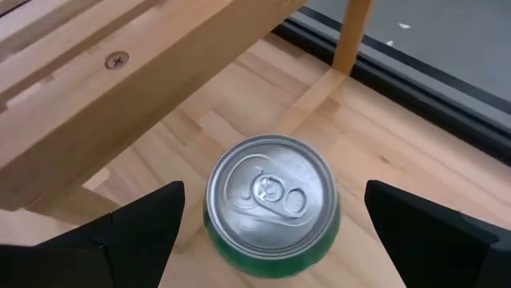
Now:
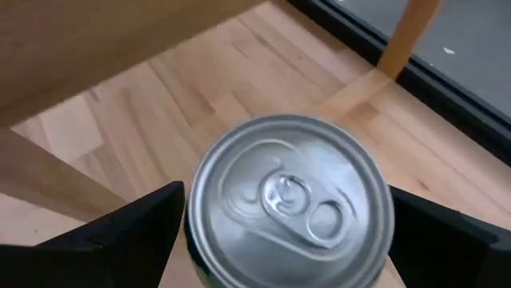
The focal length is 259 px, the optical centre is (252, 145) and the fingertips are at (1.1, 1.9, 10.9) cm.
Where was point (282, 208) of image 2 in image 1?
[267, 198]
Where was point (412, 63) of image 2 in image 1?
[361, 59]
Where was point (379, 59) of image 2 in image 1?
[333, 59]
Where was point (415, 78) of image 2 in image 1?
[365, 72]
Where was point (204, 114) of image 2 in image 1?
[193, 133]
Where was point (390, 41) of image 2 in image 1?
[339, 42]
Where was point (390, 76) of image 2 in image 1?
[345, 72]
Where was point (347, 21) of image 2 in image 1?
[305, 32]
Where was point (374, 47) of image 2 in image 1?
[327, 50]
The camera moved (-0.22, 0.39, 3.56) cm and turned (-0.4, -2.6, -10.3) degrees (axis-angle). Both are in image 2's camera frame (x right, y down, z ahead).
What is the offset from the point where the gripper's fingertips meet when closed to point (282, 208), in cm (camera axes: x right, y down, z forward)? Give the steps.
Same point in image 1: (267, 198)
Lens distortion: small, but the parallax is too slight for a reliable depth
Depth: about 6.7 cm
Right of the camera = (x - centre x) * depth / focal length = (282 - 252) * 6.7 / 259 = 0.8 cm
Down from the camera = (y - centre y) * depth / focal length = (208 - 145) * 6.7 / 259 = 1.6 cm
Offset = (right, down, depth) - fingertips = (0.8, 1.6, 6.7) - (1.1, 1.9, 10.9) = (-0.3, -0.3, -4.2) cm
Between the fingers? maybe
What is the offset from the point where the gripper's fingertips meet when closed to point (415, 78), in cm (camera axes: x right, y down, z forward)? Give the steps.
Same point in image 1: (365, 72)
Lens distortion: small
Without the rotation = (365, 72) rotated by (0.4, 2.6, 10.3) degrees = (391, 91)
Parallax in x = 391 - 415 = -24 px
Pixels from centre = 391 - 252 = 139 px
Depth = (focal length * move right - pixels from centre * move ahead) / parallax = (259 * (-0.22) - 139 * 3.56) / (-24) = (-56.98 - 494.84) / (-24) = -551.82 / (-24) = 23.0 cm
Right of the camera = (x - centre x) * depth / focal length = (415 - 252) * 23.0 / 259 = 14.5 cm
Down from the camera = (y - centre y) * depth / focal length = (78 - 145) * 23.0 / 259 = -5.9 cm
Offset = (right, down, depth) - fingertips = (14.5, -5.9, 23.0) - (1.1, 1.9, 10.9) = (13.4, -7.8, 12.1) cm
Between the fingers? no
